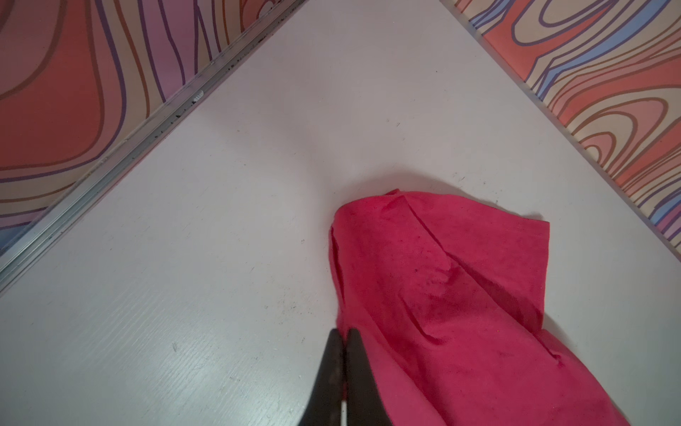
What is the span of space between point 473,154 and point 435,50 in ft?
0.466

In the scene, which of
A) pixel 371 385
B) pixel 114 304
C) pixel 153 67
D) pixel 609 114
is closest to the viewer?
pixel 371 385

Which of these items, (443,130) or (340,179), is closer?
(340,179)

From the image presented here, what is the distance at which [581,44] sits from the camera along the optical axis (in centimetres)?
31.3

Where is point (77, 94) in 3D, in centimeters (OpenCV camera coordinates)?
(-21.6, -8.7, 19.4)

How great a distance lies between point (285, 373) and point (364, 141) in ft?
0.798

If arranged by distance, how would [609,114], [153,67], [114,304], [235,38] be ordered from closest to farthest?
[114,304] → [153,67] → [235,38] → [609,114]

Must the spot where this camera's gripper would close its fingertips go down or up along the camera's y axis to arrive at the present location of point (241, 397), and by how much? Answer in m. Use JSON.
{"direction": "down", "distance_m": 0.112}

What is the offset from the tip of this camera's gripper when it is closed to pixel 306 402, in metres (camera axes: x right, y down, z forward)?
(-0.034, 0.125, 0.139)

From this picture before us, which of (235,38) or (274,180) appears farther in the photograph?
(235,38)

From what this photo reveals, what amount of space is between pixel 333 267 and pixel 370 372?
7.16 inches

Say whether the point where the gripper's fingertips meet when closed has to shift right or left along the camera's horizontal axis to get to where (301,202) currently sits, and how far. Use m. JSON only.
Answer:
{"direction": "left", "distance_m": 0.043}

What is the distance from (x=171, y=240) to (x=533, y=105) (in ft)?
1.631

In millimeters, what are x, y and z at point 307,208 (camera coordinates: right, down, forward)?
(-37, -1, 256)

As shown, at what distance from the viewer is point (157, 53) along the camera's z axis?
0.229 metres

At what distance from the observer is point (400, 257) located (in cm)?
26.7

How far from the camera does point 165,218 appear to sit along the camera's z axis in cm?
22.4

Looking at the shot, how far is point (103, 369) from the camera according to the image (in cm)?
20.0

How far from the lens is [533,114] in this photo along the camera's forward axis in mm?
354

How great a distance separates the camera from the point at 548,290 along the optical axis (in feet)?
1.051

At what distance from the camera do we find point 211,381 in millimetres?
217

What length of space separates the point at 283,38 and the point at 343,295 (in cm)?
27.7

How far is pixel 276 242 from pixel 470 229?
0.230 metres

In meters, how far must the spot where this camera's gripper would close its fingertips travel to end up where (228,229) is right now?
0.182

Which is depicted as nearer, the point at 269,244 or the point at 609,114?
the point at 269,244

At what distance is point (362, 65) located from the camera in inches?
11.57

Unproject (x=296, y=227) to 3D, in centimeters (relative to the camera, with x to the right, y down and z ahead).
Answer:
(-4.8, 1.8, 25.0)
